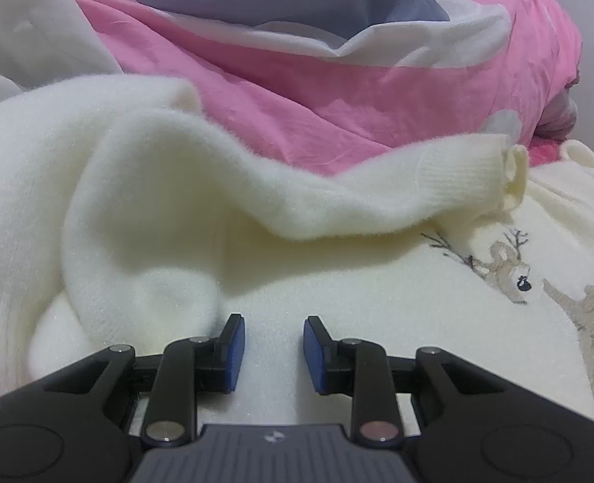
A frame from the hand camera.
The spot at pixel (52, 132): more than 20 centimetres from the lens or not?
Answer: no
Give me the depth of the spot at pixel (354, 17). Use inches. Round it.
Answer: It's roughly 9 inches from the lens.
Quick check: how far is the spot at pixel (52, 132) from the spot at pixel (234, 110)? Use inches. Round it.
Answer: approx 5 inches
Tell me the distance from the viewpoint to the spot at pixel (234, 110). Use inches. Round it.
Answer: It's roughly 9 inches from the lens.
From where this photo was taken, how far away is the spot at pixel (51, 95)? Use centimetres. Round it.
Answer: It's roughly 12 centimetres from the lens.
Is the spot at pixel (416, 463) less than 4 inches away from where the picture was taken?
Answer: yes
